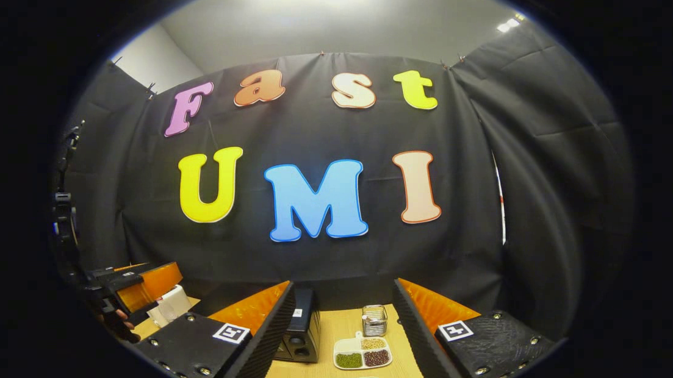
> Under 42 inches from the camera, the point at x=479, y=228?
Yes
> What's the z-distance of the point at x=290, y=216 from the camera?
25.2 inches
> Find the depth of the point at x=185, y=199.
23.5 inches
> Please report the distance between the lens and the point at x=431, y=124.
28.2 inches
